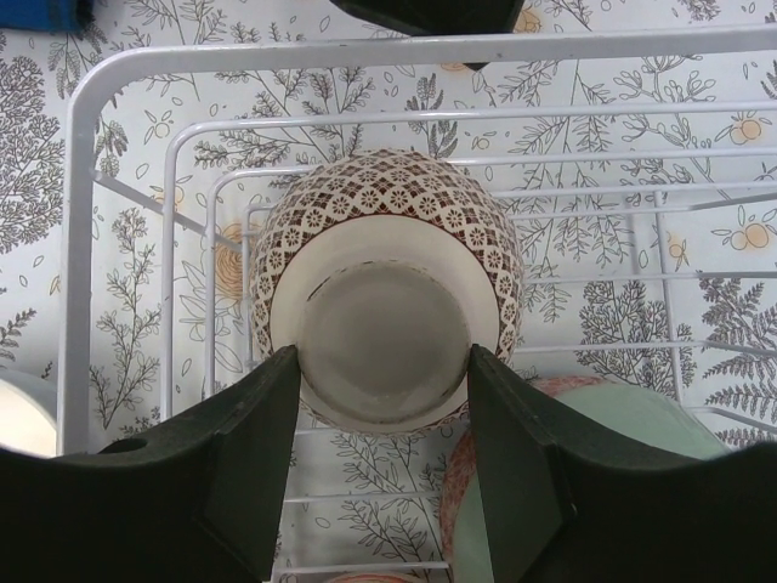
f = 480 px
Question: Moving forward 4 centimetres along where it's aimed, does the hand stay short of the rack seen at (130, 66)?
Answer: Yep.

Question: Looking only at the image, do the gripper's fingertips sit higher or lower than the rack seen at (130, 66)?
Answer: Lower.

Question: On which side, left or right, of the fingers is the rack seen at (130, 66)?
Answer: Left.

